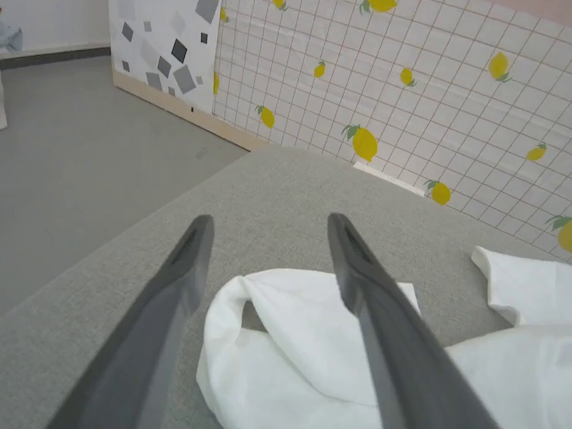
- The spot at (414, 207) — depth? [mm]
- 410 mm
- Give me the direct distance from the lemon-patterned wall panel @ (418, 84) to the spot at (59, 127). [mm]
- 1202 mm
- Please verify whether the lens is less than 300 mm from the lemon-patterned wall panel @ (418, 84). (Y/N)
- N
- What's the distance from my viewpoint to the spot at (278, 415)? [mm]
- 171 mm
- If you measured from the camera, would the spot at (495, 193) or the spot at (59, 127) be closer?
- the spot at (495, 193)
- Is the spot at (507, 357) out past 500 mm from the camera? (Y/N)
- N
